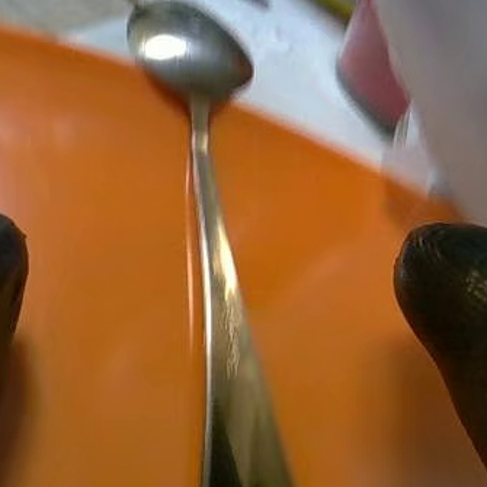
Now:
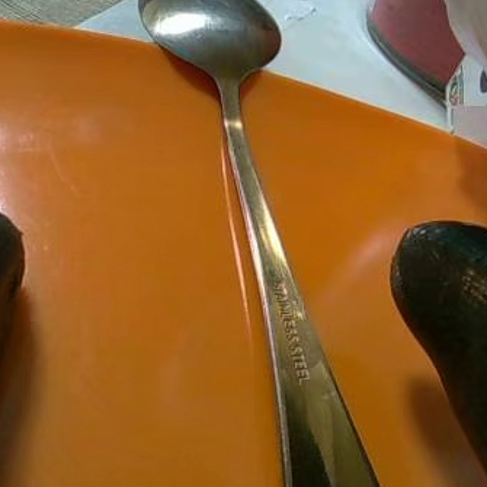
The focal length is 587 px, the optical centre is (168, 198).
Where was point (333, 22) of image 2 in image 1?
[306, 63]
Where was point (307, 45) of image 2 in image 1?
[279, 80]
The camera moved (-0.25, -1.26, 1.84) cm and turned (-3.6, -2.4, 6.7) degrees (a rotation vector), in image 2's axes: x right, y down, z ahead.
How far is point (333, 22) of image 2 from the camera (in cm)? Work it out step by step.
Match in image 1: (306, 63)
Lens distortion: small
Without the rotation = (306, 63) rotated by (3.6, 2.4, -6.7) degrees = (315, 5)
Disparity in x = 315 - 333 = -18 px
Pixels from centre = 315 - 168 = 147 px
Depth = (focal length * move right - pixels from centre * move ahead) / disparity = (587 * (-0.25) - 147 * 1.84) / (-18) = (-146.75 - 270.48) / (-18) = -417.23 / (-18) = 23.2 cm
